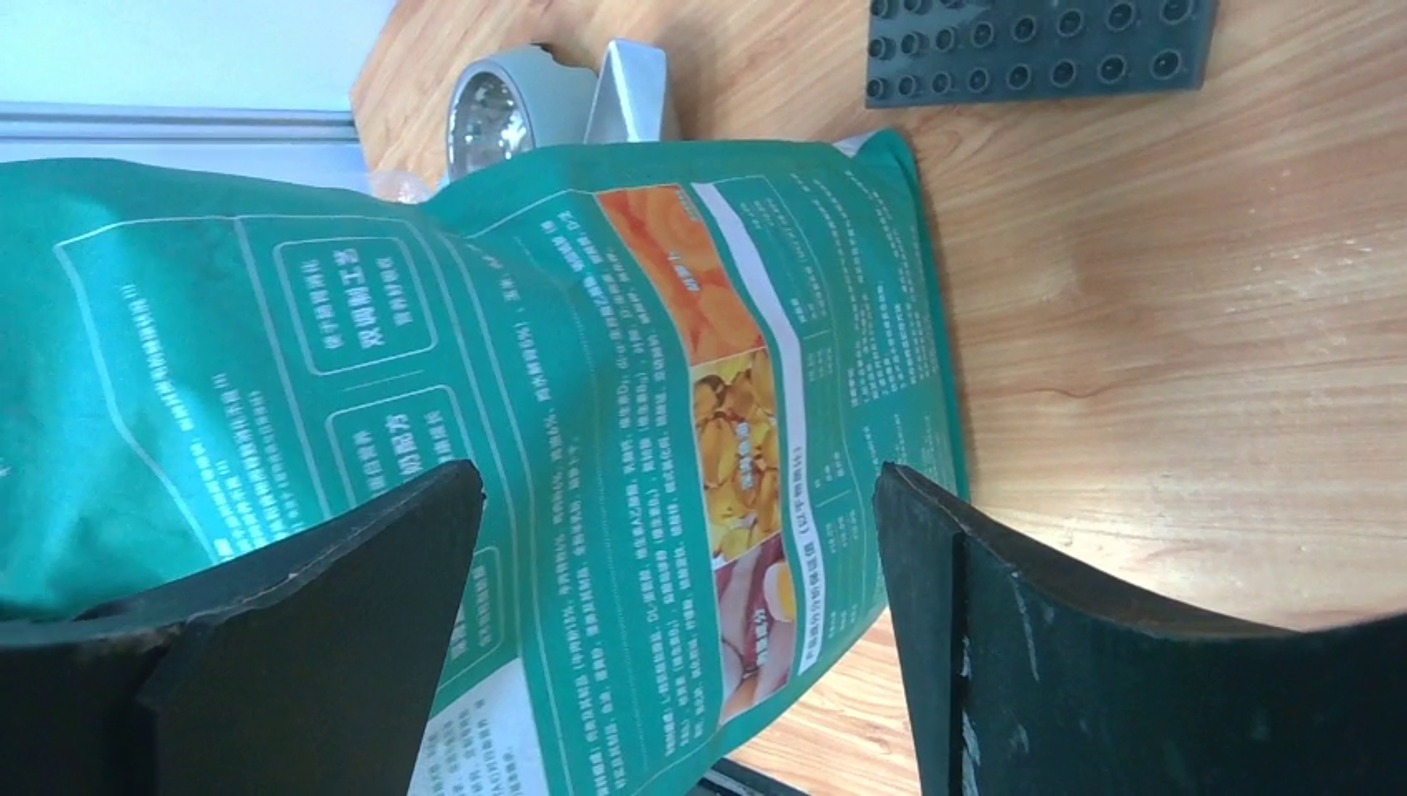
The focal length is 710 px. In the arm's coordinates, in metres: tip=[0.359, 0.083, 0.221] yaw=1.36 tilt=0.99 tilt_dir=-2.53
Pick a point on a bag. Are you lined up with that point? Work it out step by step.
Bag: pixel (637, 324)
Going straight down, the gripper lands at: (1076, 342)
Gap right in the picture ≈ -0.050 m
Gap up in the picture ≈ 0.023 m
Picture right, in the arm's axes = (cos(yaw), sin(yaw)) = (cos(1.36), sin(1.36)) = (0.209, 0.978)
Picture up, in the arm's axes = (-sin(yaw), cos(yaw)) = (-0.978, 0.209)
Move = gap right × picture right + gap up × picture up = -0.050 × (0.209, 0.978) + 0.023 × (-0.978, 0.209) = (-0.033, -0.044) m
Target = tip + move = (0.359, 0.083) + (-0.033, -0.044) = (0.326, 0.039) m
Length of the move = √((-0.033)² + (-0.044)²) = 0.055 m
Lined up (within 0.02 m)? 0.055 ≥ 0.02, so no
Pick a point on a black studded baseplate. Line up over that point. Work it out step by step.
Black studded baseplate: pixel (959, 50)
Going straight down, the gripper lands at: (1076, 342)
Gap right in the picture ≈ -0.052 m
Gap up in the picture ≈ 0.111 m
Picture right, in the arm's axes = (cos(yaw), sin(yaw)) = (cos(1.36), sin(1.36)) = (0.209, 0.978)
Picture up, in the arm's axes = (-sin(yaw), cos(yaw)) = (-0.978, 0.209)
Move = gap right × picture right + gap up × picture up = -0.052 × (0.209, 0.978) + 0.111 × (-0.978, 0.209) = (-0.119, -0.028) m
Target = tip + move = (0.359, 0.083) + (-0.119, -0.028) = (0.240, 0.055) m
Length of the move = √((-0.119)² + (-0.028)²) = 0.122 m
Lined up before the move (within 0.02 m)? 0.122 ≥ 0.02, so no
